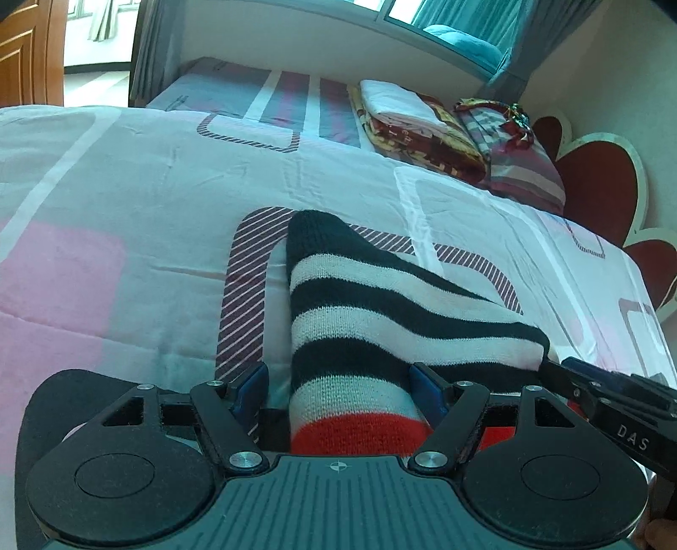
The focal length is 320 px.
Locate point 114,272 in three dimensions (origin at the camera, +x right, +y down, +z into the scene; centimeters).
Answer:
(-13.8, -1.5, 15.3)

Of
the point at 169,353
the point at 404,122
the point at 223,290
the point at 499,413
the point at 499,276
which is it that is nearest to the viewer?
the point at 499,413

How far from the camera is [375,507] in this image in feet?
0.161

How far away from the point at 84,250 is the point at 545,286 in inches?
15.96

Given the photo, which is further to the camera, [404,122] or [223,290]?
[404,122]

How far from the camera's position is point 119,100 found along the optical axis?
150.2cm

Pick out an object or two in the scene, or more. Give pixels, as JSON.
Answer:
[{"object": "sweater", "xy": [381, 321]}]

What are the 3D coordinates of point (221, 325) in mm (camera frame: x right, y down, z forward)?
(-67, 16, 165)

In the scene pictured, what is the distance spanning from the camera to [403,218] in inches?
10.41

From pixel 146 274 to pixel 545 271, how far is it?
373 mm

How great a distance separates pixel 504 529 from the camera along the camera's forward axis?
39 millimetres

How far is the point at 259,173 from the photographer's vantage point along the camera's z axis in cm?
23.4

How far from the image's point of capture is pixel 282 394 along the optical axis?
0.155 m

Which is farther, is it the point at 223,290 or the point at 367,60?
the point at 367,60

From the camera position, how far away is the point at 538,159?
1.101 meters

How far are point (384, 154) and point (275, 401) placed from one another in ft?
3.490

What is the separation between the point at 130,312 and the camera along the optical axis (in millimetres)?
146

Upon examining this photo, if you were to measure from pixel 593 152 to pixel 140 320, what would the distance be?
1.912 meters
